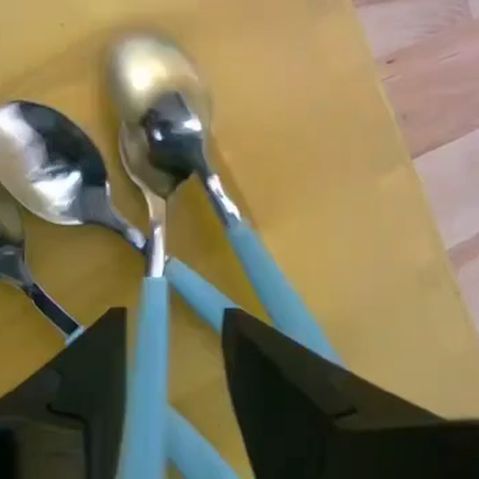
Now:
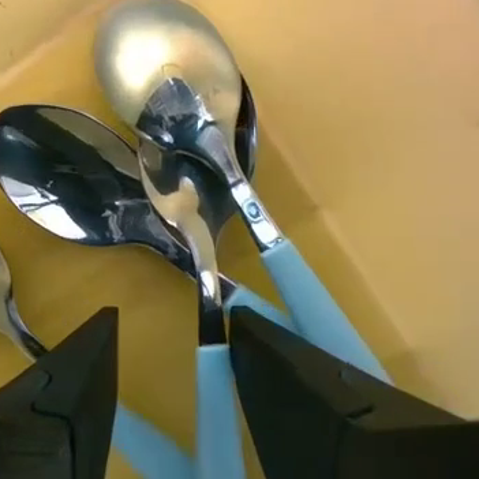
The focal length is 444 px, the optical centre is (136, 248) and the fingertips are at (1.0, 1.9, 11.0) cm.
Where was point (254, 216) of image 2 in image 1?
[223, 201]
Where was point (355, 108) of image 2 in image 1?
[289, 146]
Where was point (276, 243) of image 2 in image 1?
[239, 228]
